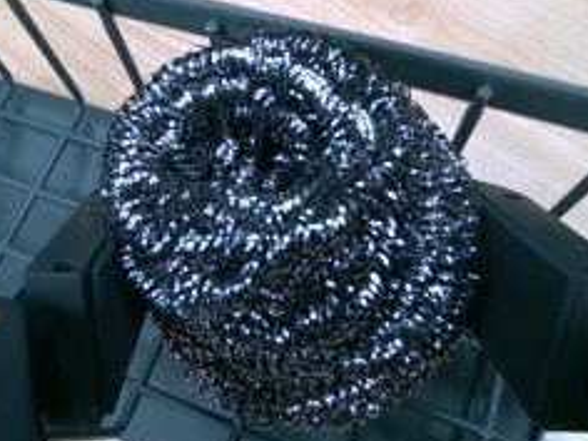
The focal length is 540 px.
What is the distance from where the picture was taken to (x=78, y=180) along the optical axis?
17.0cm

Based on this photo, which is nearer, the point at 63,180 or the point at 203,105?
the point at 203,105

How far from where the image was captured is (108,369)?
0.075 meters

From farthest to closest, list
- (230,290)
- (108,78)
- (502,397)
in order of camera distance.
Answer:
1. (108,78)
2. (502,397)
3. (230,290)

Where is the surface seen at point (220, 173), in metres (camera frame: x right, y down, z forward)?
(-0.011, -0.007, 0.077)

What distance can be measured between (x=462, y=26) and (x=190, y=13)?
15.5 centimetres

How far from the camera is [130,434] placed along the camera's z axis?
0.530ft

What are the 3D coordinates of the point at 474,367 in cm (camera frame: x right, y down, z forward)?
(4.9, 4.0, 15.4)

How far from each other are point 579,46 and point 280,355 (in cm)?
20.8

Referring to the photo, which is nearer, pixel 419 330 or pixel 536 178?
pixel 419 330

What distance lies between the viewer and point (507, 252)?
3.28 inches

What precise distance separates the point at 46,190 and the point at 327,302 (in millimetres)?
130

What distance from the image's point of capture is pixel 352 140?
7.5 cm

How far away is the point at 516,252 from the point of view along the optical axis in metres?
0.081

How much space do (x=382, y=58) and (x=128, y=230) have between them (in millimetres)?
48

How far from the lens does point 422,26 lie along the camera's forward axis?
22.8 centimetres

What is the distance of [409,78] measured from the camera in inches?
3.57
